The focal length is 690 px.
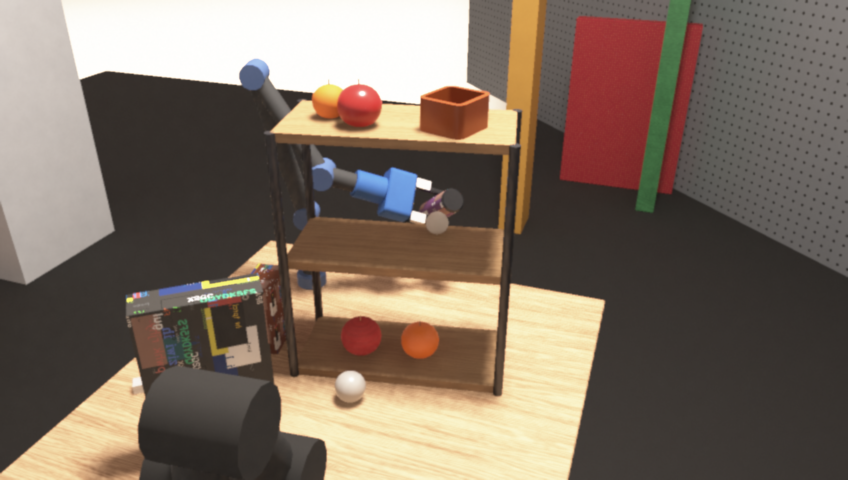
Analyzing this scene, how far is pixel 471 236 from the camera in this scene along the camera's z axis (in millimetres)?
1300

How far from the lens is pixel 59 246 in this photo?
3.397m

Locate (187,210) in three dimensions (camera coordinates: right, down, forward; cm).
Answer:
(-136.6, -17.0, 397.8)

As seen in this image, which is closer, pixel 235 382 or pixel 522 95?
pixel 235 382

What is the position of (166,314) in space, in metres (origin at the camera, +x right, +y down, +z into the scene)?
(-0.375, 0.109, 1.003)

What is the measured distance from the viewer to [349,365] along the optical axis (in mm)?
1332

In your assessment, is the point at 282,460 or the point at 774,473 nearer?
the point at 282,460

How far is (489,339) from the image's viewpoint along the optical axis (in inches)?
55.48

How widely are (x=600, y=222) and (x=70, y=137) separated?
279.2 cm

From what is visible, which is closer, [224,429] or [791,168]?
[224,429]

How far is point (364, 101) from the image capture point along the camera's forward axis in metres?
1.088

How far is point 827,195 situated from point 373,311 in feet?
9.207

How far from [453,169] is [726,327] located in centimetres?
210.9

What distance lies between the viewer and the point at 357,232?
131.2 cm

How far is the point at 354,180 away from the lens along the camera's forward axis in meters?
1.443

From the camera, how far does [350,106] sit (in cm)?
108.9

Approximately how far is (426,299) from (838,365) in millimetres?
2055
